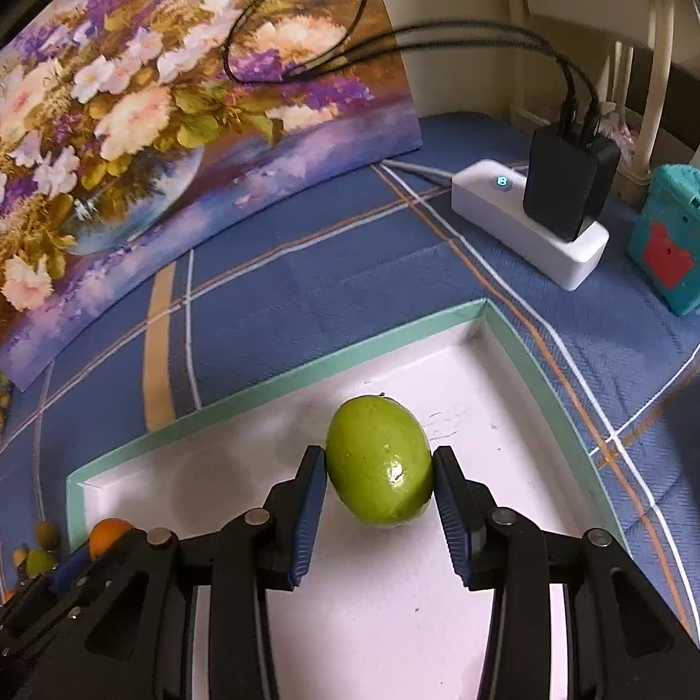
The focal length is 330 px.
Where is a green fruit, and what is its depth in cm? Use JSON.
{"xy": [378, 455], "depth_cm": 10.6}
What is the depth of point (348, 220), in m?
0.237
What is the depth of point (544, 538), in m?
0.064
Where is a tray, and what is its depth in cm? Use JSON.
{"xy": [382, 621], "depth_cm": 11.7}
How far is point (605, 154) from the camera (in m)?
0.108
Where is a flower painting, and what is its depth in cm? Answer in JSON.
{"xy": [166, 156], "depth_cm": 19.4}
